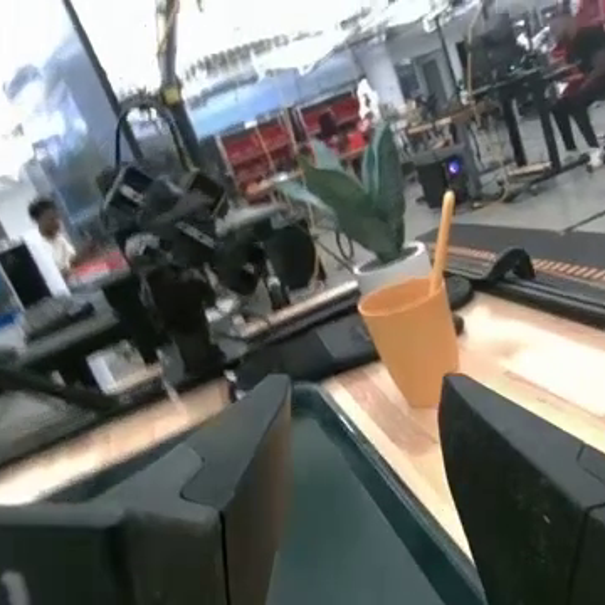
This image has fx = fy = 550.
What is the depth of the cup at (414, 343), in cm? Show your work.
Real size: about 7.3 cm
Opposite edges: (380, 359), (454, 326)
Size in pixels = sqrt((454 - 380)^2 + (359 - 326)^2) = 81 px
Depth = focal length * real size / size in pixels = 550 * 7.3 / 81 = 49.6 cm
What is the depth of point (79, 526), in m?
0.034
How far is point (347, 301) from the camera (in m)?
0.855
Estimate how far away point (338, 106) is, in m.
5.408
